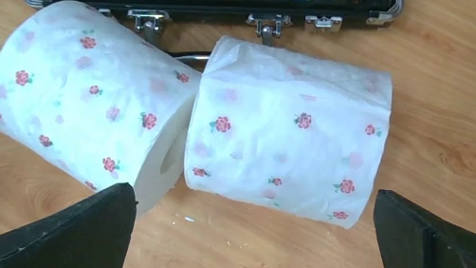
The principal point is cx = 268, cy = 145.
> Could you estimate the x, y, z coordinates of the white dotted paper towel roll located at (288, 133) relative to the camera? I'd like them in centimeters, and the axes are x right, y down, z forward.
(1.1, -0.7, 23.7)
